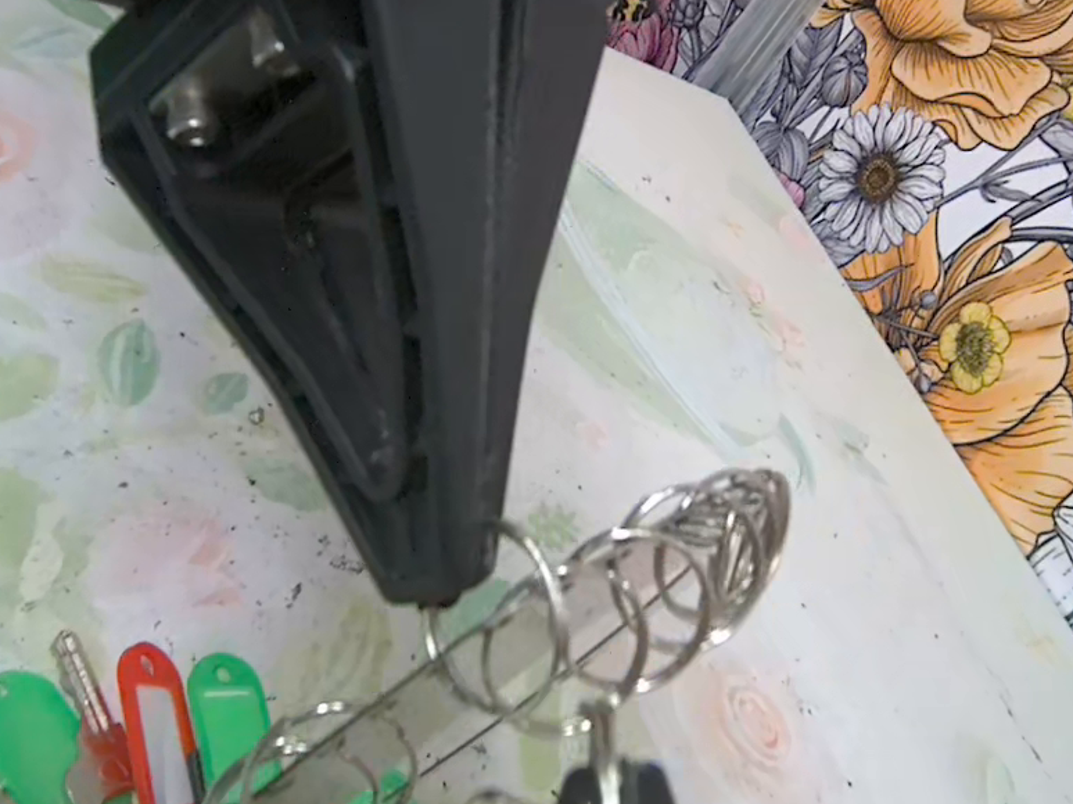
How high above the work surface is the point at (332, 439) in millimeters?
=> Roughly 169 mm
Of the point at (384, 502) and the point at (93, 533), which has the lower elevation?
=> The point at (93, 533)
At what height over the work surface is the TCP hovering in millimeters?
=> Roughly 187 mm
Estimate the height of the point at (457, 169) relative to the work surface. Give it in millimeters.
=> Roughly 210 mm
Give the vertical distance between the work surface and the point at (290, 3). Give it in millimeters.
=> Roughly 212 mm
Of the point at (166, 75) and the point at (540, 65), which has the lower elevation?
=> The point at (166, 75)
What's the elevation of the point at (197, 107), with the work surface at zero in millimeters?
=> Roughly 188 mm
